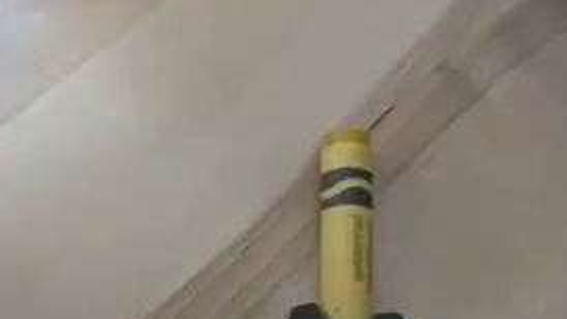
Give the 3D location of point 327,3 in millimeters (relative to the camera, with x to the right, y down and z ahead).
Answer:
(7, -26, 115)

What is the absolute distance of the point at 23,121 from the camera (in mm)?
107

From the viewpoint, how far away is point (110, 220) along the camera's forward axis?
10.2cm

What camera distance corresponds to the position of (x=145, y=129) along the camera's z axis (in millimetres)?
107

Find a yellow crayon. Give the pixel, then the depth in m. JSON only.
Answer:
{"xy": [344, 214], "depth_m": 0.099}

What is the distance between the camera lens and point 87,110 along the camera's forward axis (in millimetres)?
108

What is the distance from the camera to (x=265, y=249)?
3.95 inches

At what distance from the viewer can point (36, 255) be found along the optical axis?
0.100 meters

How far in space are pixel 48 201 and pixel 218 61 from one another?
0.035m

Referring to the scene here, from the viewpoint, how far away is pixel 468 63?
11.1 centimetres

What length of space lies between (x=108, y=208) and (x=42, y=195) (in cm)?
1.1

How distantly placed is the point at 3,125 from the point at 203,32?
3.5 centimetres

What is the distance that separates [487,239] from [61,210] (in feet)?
0.215

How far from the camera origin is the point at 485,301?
0.098 meters

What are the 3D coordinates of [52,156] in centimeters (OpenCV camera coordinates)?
(-3.6, 0.0, 10.6)
